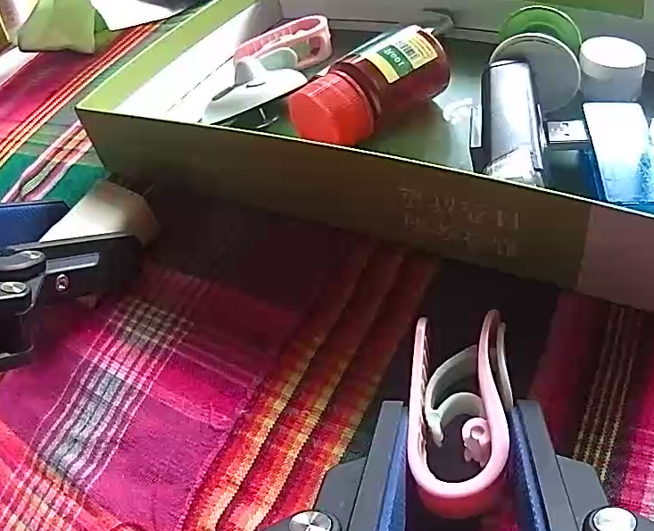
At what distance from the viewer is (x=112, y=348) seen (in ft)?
0.56

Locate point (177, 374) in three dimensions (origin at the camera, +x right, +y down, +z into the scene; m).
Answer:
(-0.045, 0.031, 0.158)

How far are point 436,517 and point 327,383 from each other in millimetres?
46

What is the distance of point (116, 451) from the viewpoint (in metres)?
0.14

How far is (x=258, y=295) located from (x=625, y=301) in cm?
10.8

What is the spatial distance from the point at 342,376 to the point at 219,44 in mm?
204

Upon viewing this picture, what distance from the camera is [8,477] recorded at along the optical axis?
0.15m

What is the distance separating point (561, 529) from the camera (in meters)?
0.07

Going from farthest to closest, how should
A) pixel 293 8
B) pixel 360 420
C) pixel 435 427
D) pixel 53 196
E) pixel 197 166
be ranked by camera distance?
pixel 293 8
pixel 53 196
pixel 197 166
pixel 360 420
pixel 435 427

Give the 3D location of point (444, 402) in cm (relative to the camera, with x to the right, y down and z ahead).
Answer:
(2.6, 3.1, 11.8)

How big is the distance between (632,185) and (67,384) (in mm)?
188

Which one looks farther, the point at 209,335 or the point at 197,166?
the point at 197,166

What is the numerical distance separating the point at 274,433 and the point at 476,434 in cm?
5.4

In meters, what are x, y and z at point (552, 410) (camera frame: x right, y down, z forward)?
(0.054, 0.036, 0.122)

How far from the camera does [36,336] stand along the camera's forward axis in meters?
0.18

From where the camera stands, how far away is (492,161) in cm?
14.5

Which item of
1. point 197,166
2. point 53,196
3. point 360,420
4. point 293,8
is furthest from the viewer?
point 293,8

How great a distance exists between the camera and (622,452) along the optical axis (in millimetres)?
110

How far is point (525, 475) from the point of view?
0.289 feet

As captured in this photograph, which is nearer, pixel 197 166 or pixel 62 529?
pixel 62 529

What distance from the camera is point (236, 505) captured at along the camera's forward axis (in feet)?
0.42

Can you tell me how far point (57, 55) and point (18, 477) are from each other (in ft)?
1.18
